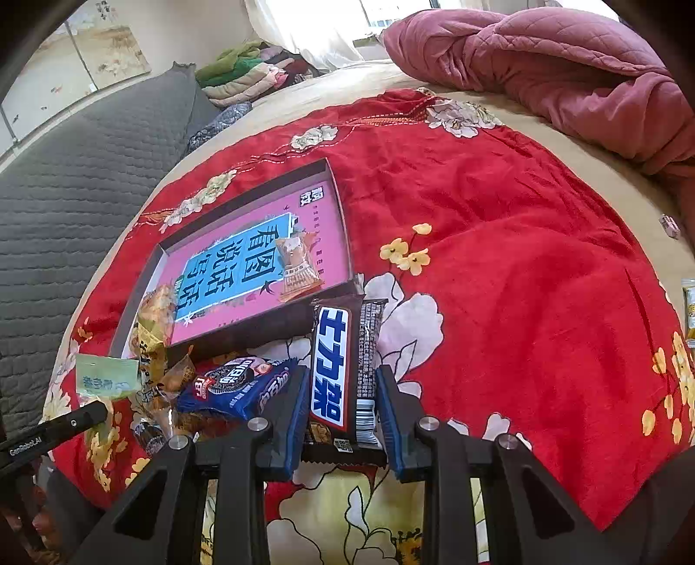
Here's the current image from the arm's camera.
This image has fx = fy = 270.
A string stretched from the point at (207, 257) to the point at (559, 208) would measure 0.41 meters.
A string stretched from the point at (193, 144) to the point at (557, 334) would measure 1.45 meters.
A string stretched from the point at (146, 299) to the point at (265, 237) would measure 0.16 meters.
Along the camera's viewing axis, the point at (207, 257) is 0.31 meters out.
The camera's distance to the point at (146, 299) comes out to 0.25 meters.
